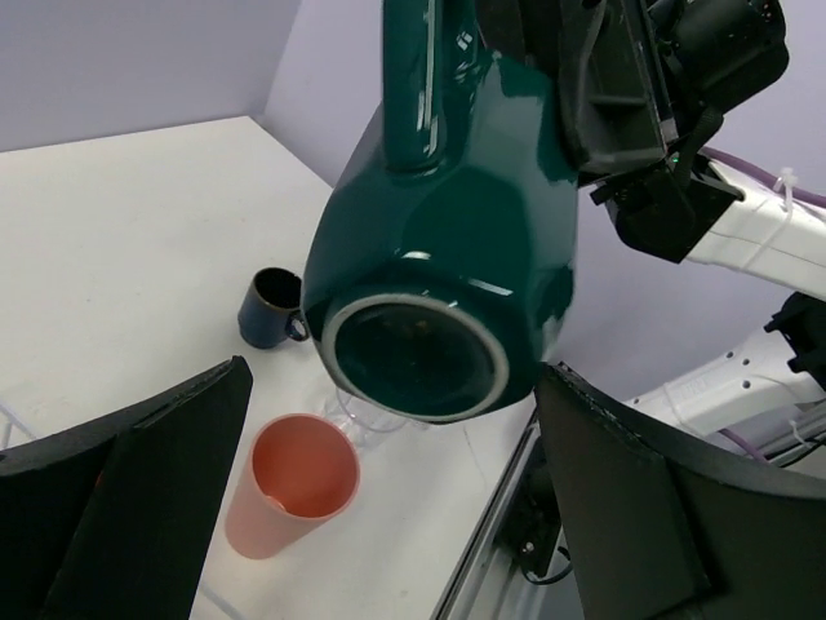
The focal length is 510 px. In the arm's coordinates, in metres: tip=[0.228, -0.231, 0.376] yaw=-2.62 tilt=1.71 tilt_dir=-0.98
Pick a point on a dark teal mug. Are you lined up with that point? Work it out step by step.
Dark teal mug: at (440, 271)
Going straight down, the gripper lands at: (391, 373)
Gap right in the picture: about -0.009 m, after correcting for the viewing angle (in raw pixels, the point is right of the landing spot)
Gap up in the picture: about -0.009 m, after correcting for the viewing angle (in raw pixels, the point is above the landing spot)
Picture right, in the arm's axes = (cos(yaw), sin(yaw)) = (cos(-2.62), sin(-2.62)) = (-0.867, -0.498)
Picture up, in the arm's axes = (-sin(yaw), cos(yaw)) = (0.498, -0.867)
Move = gap right * picture right + gap up * picture up = -0.009 * (-0.867, -0.498) + (-0.009) * (0.498, -0.867) = (0.003, 0.012) m
New position = tip + move = (0.228, -0.231) + (0.003, 0.012) = (0.231, -0.219) m
Length of the move = sqrt(0.003^2 + 0.012^2) = 0.012 m
Lined up (within 0.02 m)? 0.012 < 0.02, so yes
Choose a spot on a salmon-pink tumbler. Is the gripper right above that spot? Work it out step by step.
Salmon-pink tumbler: at (300, 477)
Going straight down, the gripper lands at: (391, 373)
Gap right in the picture: about 0.050 m, after correcting for the viewing angle (in raw pixels, the point is left of the landing spot)
Gap up in the picture: about 0.131 m, after correcting for the viewing angle (in raw pixels, the point is below the landing spot)
Picture right, in the arm's axes = (cos(yaw), sin(yaw)) = (cos(-2.62), sin(-2.62)) = (-0.867, -0.498)
Picture up, in the arm's axes = (-sin(yaw), cos(yaw)) = (0.498, -0.867)
Move = gap right * picture right + gap up * picture up = 0.050 * (-0.867, -0.498) + 0.131 * (0.498, -0.867) = (0.022, -0.138) m
New position = tip + move = (0.228, -0.231) + (0.022, -0.138) = (0.250, -0.369) m
Length of the move = sqrt(0.022^2 + (-0.138)^2) = 0.140 m
Lined up (within 0.02 m)? 0.140 >= 0.02, so no
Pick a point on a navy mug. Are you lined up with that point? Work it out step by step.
Navy mug: at (271, 317)
Going straight down, the gripper lands at: (391, 373)
Gap right in the picture: about -0.014 m
Gap up in the picture: about 0.299 m
Picture right, in the arm's axes = (cos(yaw), sin(yaw)) = (cos(-2.62), sin(-2.62)) = (-0.867, -0.498)
Picture up, in the arm's axes = (-sin(yaw), cos(yaw)) = (0.498, -0.867)
Move = gap right * picture right + gap up * picture up = -0.014 * (-0.867, -0.498) + 0.299 * (0.498, -0.867) = (0.161, -0.252) m
New position = tip + move = (0.228, -0.231) + (0.161, -0.252) = (0.389, -0.483) m
Length of the move = sqrt(0.161^2 + (-0.252)^2) = 0.299 m
Lined up (within 0.02 m)? 0.299 >= 0.02, so no
